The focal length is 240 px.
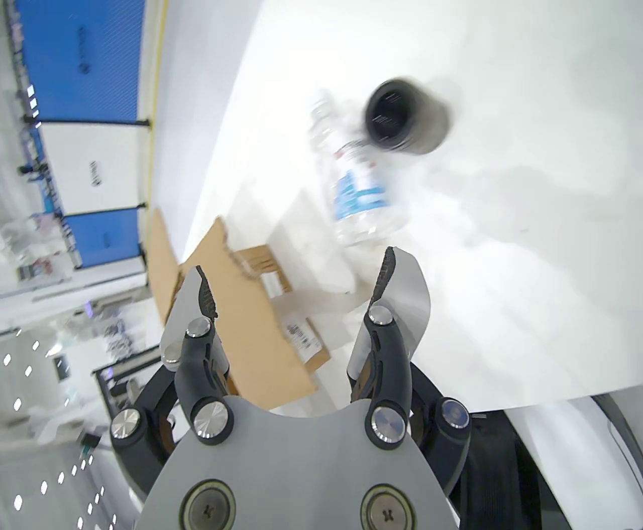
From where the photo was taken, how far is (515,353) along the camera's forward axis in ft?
0.720

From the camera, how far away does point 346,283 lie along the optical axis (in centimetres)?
35.7

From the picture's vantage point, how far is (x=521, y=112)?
177 millimetres

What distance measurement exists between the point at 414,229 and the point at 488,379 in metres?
0.178

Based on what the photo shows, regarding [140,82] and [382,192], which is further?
[140,82]

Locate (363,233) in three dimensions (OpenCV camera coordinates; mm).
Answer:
(55, -24, 250)

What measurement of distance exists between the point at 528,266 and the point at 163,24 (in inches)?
119.66

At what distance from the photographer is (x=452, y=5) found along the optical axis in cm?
18.8

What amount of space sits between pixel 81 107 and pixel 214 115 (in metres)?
1.649

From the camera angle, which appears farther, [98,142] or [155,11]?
[98,142]

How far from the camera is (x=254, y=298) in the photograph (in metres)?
0.283

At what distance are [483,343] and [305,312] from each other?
0.908 ft

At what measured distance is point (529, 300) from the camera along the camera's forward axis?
0.203m

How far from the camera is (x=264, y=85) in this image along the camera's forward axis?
374mm

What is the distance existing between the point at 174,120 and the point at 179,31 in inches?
27.76

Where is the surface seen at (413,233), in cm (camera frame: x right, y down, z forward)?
(11.6, -2.6, 26.7)

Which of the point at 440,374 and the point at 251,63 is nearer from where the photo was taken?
the point at 440,374

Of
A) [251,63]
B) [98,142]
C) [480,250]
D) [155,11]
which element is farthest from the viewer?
[98,142]

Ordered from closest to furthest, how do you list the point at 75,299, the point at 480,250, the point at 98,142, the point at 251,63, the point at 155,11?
1. the point at 480,250
2. the point at 251,63
3. the point at 155,11
4. the point at 98,142
5. the point at 75,299

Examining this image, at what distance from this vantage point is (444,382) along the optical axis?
0.279m

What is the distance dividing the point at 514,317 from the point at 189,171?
260.1 cm

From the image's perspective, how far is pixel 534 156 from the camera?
7.02 inches

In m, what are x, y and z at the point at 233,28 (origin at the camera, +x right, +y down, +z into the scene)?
(-0.449, -1.360, 1.362)
